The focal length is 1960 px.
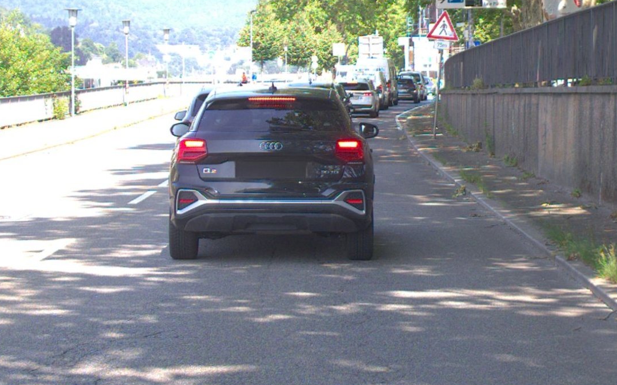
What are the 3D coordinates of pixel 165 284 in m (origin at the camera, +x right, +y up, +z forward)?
(-1.09, -0.70, 14.96)

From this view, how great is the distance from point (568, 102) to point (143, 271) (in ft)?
44.1

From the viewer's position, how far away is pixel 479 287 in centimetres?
1478

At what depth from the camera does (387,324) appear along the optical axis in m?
12.6

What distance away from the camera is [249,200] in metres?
16.3

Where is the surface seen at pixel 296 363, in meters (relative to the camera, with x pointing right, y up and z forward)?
(-0.07, -0.94, 10.87)

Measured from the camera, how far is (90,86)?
3090 inches

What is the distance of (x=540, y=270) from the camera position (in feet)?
53.5

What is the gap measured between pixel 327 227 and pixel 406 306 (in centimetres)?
272

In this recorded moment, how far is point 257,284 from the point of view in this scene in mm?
14979

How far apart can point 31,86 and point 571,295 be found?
5705 centimetres

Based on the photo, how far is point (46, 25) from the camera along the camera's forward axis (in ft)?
240

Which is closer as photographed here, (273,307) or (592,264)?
(273,307)

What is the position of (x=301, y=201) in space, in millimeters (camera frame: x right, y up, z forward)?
(-58, -71, 16218)

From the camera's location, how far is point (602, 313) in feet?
43.2

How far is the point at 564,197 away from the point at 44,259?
965 centimetres

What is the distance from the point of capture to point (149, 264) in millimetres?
16563

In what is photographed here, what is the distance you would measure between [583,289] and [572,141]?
13288mm

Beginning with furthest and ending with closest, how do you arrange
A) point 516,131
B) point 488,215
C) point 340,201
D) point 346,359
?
1. point 516,131
2. point 488,215
3. point 340,201
4. point 346,359

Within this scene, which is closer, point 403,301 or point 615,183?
point 403,301

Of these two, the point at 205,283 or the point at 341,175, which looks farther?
the point at 341,175

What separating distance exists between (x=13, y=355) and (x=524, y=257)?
728 centimetres

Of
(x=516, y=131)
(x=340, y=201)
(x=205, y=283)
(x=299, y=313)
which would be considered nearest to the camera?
(x=299, y=313)
